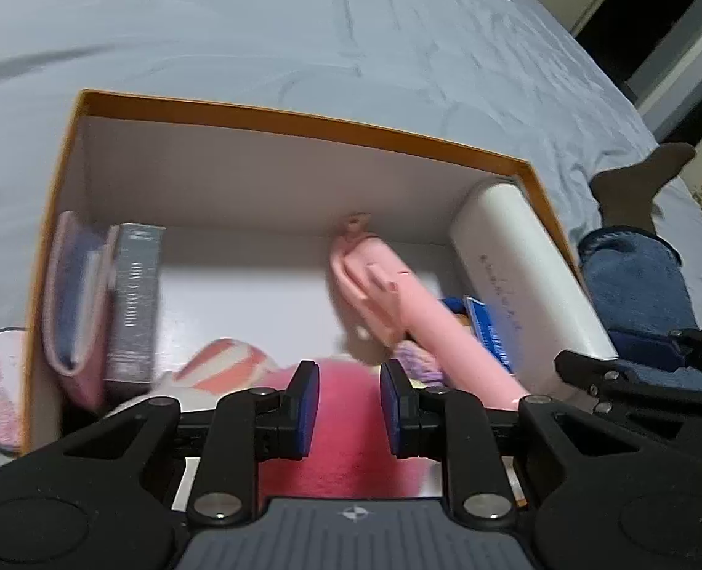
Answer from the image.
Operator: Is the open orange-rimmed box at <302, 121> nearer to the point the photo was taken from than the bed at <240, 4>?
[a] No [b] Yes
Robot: b
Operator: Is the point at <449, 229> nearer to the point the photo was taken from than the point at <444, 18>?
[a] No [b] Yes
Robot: b
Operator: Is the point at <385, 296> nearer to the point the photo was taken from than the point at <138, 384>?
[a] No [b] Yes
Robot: a
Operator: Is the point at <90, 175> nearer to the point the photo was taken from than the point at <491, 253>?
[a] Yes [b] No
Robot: a
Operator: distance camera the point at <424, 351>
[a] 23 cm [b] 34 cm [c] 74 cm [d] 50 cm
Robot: a
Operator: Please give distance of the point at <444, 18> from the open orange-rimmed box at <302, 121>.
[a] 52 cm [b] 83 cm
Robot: a
